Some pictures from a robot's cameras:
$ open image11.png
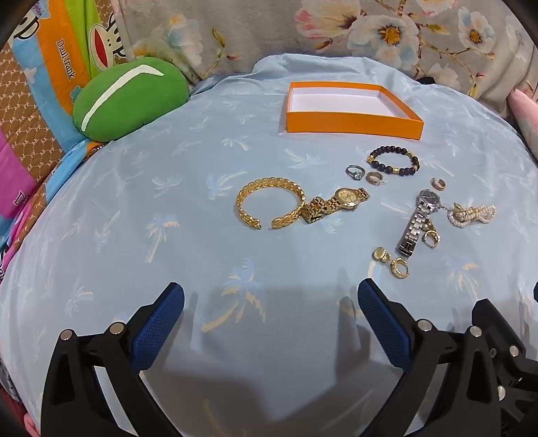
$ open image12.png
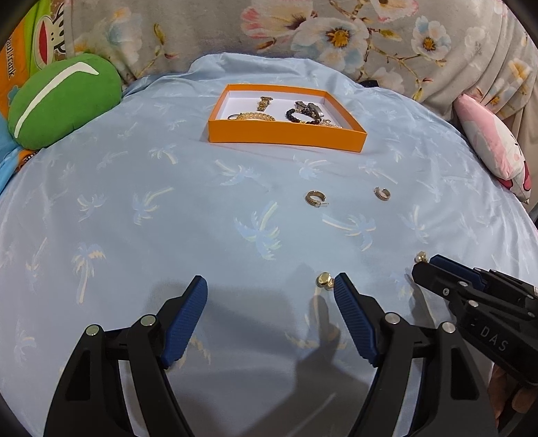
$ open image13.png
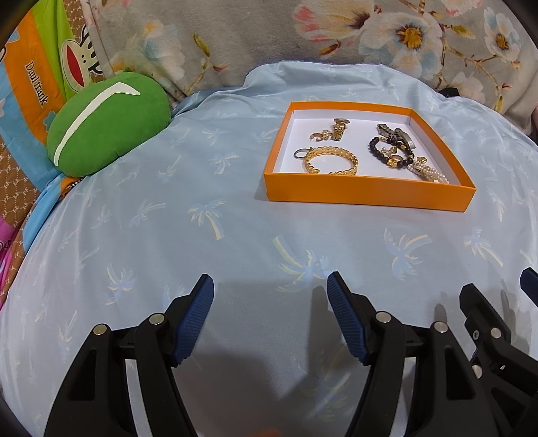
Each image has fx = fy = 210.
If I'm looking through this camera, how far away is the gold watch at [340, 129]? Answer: 10.2in
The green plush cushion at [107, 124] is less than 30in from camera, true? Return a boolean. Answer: True
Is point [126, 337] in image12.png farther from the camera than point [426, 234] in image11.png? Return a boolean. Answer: False
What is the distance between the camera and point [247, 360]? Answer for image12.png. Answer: 3.9in
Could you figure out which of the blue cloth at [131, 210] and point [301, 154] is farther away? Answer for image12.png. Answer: Point [301, 154]
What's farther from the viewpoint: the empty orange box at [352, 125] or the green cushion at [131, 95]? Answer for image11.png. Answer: The green cushion
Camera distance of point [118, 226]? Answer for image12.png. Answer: 5.9in
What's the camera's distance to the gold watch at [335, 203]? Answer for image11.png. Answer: 6.8in
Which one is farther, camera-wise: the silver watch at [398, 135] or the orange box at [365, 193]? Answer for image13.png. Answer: The silver watch
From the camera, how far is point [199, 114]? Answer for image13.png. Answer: 15.4in
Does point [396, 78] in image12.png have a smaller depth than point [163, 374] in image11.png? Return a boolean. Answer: False
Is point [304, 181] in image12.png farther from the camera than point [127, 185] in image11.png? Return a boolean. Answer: False
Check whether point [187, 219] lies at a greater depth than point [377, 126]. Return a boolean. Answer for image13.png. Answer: False
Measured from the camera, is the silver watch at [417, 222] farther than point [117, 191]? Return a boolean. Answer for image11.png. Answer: False
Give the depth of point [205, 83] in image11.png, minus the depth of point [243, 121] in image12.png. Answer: 12.4in
